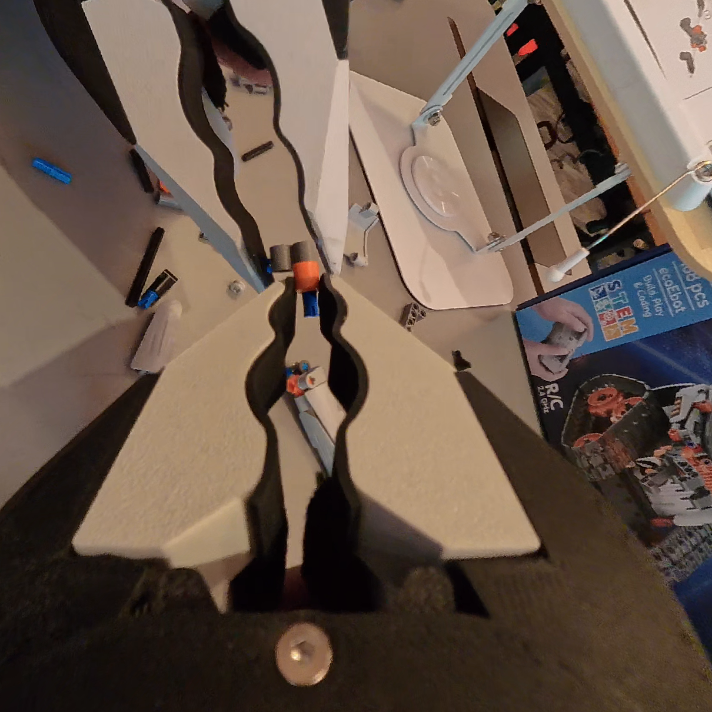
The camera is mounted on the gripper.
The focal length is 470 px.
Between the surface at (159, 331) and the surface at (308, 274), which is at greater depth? The surface at (159, 331).
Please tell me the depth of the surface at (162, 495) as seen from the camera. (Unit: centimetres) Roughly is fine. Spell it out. Seven centimetres.
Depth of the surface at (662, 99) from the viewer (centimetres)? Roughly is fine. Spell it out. Twenty-seven centimetres.
